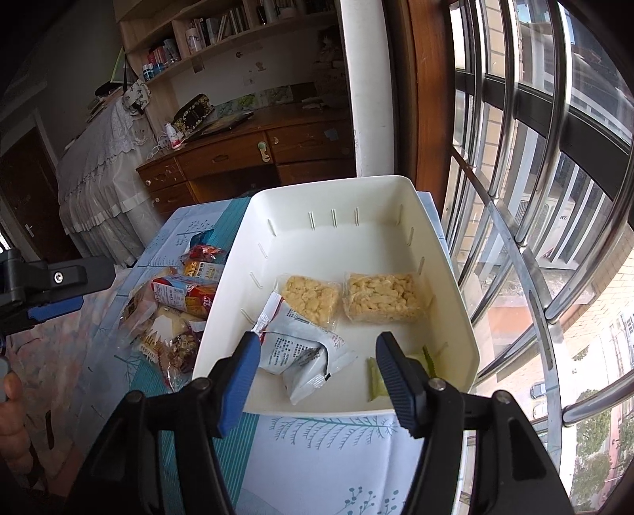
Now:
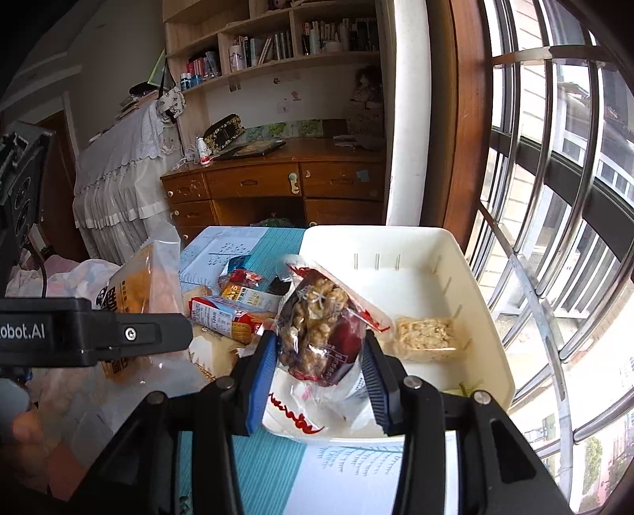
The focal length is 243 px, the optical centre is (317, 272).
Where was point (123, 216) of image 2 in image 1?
[108, 214]
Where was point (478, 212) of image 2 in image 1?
[452, 158]
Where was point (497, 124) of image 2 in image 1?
[462, 65]
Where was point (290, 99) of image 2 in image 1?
[255, 70]
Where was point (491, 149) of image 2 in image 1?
[459, 92]
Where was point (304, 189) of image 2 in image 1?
[274, 156]
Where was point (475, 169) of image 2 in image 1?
[443, 114]
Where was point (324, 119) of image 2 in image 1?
[292, 85]
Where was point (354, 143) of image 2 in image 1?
[321, 104]
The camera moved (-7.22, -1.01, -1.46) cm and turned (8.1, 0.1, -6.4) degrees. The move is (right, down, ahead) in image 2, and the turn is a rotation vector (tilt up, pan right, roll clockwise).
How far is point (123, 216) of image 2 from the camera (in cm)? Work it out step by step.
Match in image 1: (108, 214)
Lens distortion: too large to triangulate
Estimated depth ≈ 119.8 cm
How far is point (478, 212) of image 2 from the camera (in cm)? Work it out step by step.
Match in image 1: (452, 158)
Lens distortion: too large to triangulate
Estimated depth ≈ 53.0 cm
